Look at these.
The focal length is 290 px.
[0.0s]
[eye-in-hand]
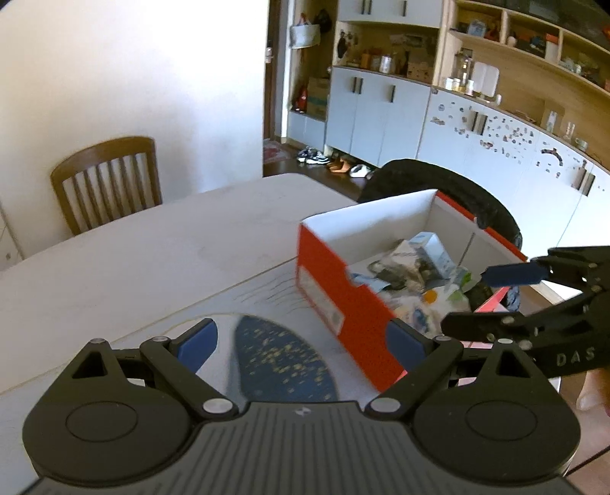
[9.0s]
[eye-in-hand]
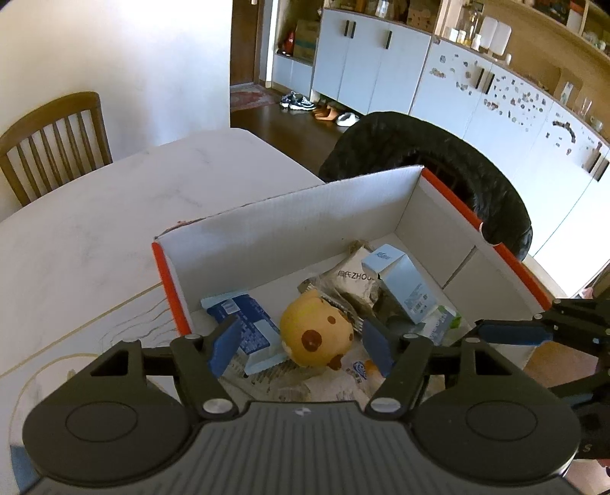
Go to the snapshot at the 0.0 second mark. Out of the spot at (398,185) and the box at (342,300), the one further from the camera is the spot at (398,185).
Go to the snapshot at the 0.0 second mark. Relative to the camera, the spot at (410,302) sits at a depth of 0.33 m.
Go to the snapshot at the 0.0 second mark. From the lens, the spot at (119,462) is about 0.04 m away.
